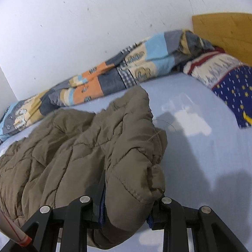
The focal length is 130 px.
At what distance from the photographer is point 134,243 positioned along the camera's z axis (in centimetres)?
15.8

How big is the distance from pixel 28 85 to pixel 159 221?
152.5 cm

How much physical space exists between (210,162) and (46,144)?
1.044ft

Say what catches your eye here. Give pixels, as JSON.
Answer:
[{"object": "star-printed pillow", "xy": [249, 91]}, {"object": "wooden headboard", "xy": [243, 35]}]

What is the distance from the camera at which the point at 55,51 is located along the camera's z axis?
3.091ft

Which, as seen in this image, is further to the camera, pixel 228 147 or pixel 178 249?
pixel 228 147

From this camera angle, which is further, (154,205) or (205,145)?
(205,145)

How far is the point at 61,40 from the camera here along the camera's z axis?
88.9cm

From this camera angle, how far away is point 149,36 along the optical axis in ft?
3.107

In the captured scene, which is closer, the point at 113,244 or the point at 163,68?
the point at 113,244

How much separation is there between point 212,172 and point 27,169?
1.094 feet

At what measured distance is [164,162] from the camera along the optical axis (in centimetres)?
28.2

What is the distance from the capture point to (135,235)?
17.2 centimetres

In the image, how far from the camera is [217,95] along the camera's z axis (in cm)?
43.8

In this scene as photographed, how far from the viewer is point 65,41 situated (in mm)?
906

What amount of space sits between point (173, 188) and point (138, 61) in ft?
2.118

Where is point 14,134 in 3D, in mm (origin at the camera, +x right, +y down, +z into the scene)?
(-858, 41, 770)

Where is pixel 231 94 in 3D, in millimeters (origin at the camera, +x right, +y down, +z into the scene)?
(393, -131, 374)
